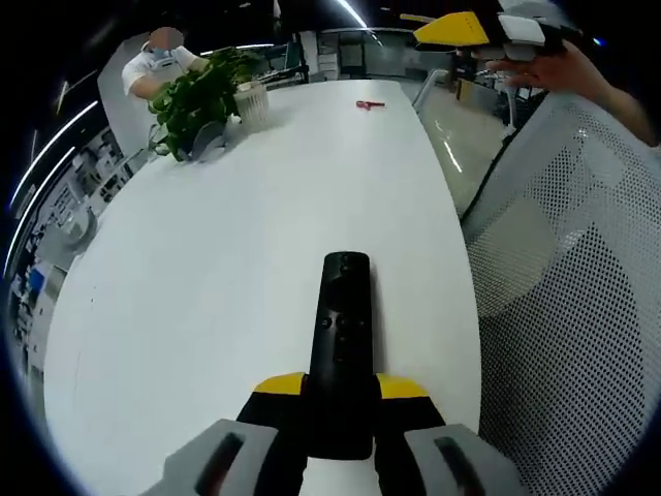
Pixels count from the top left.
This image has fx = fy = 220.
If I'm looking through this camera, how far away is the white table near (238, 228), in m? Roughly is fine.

The white table near (238, 228) sits about 0.24 m away.

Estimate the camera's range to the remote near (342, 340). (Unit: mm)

Looks like 111 mm.

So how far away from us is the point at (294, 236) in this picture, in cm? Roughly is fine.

Approximately 22 cm.

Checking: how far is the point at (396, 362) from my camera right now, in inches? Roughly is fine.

Estimated at 6 in.

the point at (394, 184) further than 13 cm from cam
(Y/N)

Y.

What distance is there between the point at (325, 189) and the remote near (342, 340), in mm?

Just about 204 mm.

